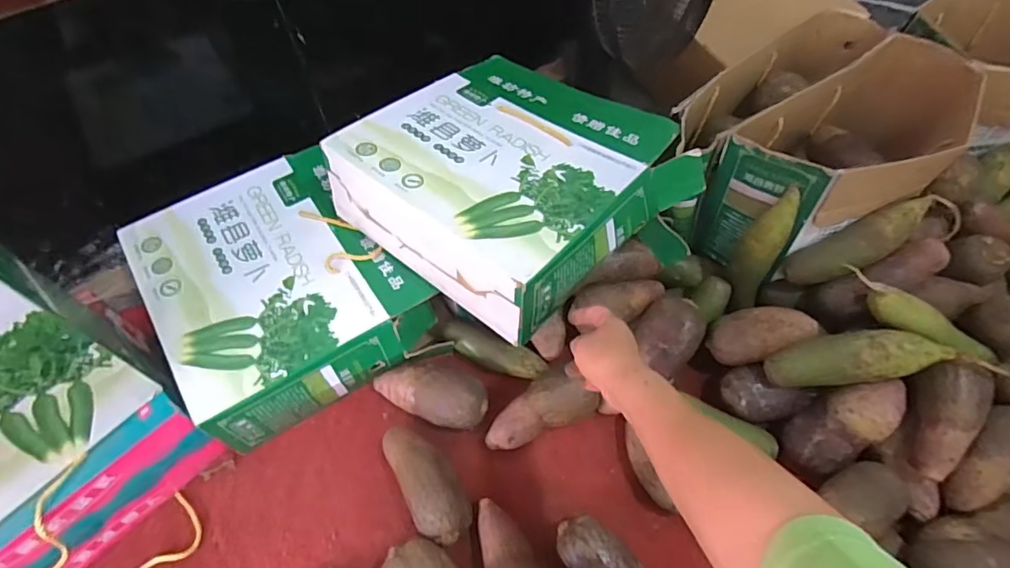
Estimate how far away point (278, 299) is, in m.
0.73
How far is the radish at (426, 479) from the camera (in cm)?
68.1
